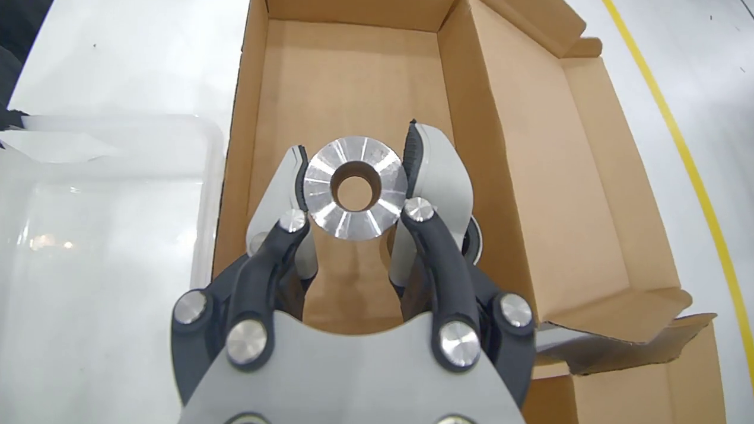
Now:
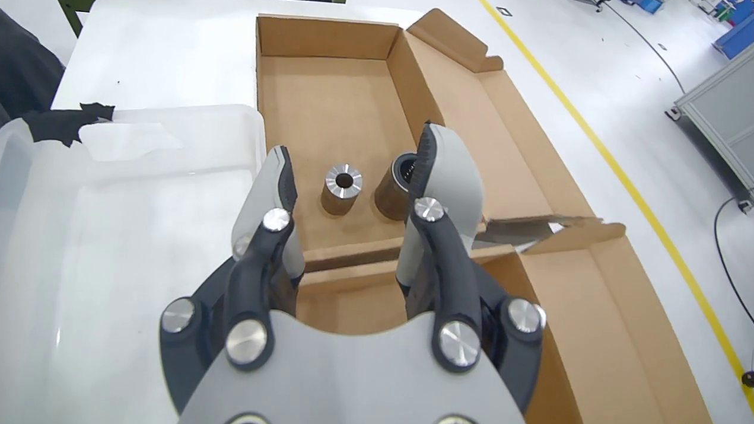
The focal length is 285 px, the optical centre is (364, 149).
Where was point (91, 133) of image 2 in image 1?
[15, 138]
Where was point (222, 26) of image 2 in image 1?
out of view
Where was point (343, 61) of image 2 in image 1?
[377, 31]
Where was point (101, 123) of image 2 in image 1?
[16, 130]
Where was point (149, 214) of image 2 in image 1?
[105, 226]
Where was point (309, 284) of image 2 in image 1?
hidden
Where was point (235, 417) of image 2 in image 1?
on the gripper
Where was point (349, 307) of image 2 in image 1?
hidden
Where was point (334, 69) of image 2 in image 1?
[363, 41]
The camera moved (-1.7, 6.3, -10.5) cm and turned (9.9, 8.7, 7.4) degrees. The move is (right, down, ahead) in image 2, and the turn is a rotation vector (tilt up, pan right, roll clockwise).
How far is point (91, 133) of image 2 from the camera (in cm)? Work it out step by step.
Match in image 1: (15, 138)
Lens distortion: too large to triangulate
Depth by eye: about 23.1 cm
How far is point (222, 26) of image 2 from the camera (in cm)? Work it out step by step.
Match in image 1: out of view, so can't triangulate
Depth by eye: about 44.8 cm
